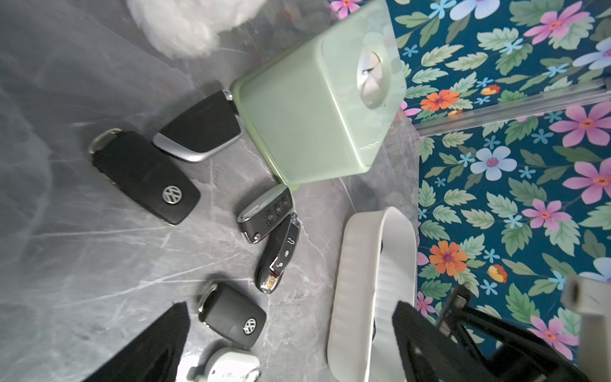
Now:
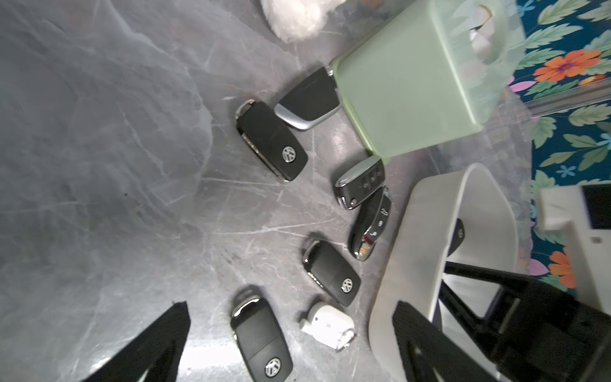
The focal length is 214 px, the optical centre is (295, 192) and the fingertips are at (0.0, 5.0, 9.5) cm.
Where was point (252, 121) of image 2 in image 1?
[116, 157]
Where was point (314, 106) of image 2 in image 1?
[208, 135]
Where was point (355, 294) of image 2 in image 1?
[260, 330]
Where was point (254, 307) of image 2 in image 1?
out of view
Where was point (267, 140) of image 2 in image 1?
[139, 180]
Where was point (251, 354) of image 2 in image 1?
out of view
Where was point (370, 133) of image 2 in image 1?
[278, 161]
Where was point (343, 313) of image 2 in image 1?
[247, 355]
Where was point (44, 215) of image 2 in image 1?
out of view
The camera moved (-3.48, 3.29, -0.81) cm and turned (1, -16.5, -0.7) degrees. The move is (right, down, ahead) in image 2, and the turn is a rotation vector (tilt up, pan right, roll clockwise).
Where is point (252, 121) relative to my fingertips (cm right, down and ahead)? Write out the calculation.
Match in image 1: (116, 157)
Lens distortion: small
With the camera's turn undone = (116, 157) rotated by (-1, 16.5, 0.7) degrees = (203, 165)
Shift in x = 203 - 252 = -49 px
Pixels from centre = 203 - 295 = -92 px
Depth = (focal length × move right - pixels from centre × move ahead) / shift = (214 × (-3.48) - (-92) × (-0.81)) / (-49) = (-744.72 - 74.52) / (-49) = -819.24 / (-49) = 16.7 cm
Right of the camera ≈ -3.4 cm
Down from the camera ≈ -5.2 cm
From the fingertips = (right, down, depth) - fingertips = (-3.4, -5.2, 16.7) - (0.0, 5.0, 9.5) = (-3.4, -10.2, 7.2) cm
Between the fingers? no
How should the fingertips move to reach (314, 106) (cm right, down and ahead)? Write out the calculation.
Match in image 1: (208, 135)
Lens distortion: small
With the camera's turn undone = (208, 135) rotated by (-1, 16.5, 0.7) degrees = (275, 142)
Shift in x = 275 - 314 = -39 px
Pixels from centre = 275 - 295 = -20 px
Depth = (focal length × move right - pixels from centre × move ahead) / shift = (214 × (-3.48) - (-20) × (-0.81)) / (-39) = (-744.72 - 16.2) / (-39) = -760.92 / (-39) = 19.5 cm
Right of the camera ≈ 1.7 cm
Down from the camera ≈ -7.4 cm
From the fingertips = (right, down, depth) - fingertips = (1.7, -7.4, 19.5) - (0.0, 5.0, 9.5) = (1.7, -12.4, 10.0) cm
Between the fingers? no
